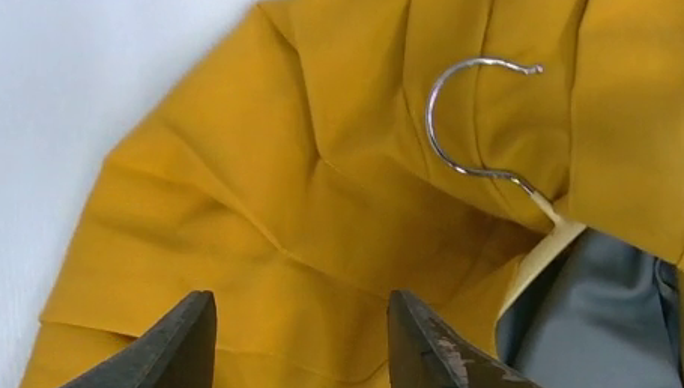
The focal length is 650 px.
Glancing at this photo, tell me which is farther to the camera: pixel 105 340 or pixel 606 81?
pixel 105 340

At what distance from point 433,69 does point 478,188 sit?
0.05 metres

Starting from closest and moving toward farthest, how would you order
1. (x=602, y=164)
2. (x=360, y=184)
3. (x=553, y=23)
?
(x=602, y=164) → (x=553, y=23) → (x=360, y=184)

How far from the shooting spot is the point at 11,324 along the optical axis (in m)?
0.31

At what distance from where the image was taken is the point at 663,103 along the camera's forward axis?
26.2 centimetres

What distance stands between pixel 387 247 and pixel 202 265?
0.09 meters

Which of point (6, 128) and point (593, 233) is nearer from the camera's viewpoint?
point (593, 233)

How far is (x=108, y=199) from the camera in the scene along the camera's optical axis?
30.7cm

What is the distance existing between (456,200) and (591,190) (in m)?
0.07

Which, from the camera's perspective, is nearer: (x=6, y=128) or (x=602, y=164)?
(x=602, y=164)

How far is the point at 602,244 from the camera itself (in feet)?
0.92

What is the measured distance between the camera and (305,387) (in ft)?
0.96

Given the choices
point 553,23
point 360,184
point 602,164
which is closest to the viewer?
point 602,164

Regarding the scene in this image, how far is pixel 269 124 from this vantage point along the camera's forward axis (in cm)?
30.0

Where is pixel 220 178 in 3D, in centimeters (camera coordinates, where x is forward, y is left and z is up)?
(29.6, 5.6, 0.7)

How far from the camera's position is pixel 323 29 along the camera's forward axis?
29.0 centimetres

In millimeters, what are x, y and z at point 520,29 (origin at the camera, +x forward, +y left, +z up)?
(275, -73, 68)

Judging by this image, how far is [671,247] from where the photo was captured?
0.23 metres

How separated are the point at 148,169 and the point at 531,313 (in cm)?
18.8

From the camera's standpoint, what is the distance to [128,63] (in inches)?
12.48

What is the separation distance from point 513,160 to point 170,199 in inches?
6.21

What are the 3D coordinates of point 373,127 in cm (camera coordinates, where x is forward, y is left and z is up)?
(28.9, -1.3, 2.9)

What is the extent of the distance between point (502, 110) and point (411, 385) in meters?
0.18
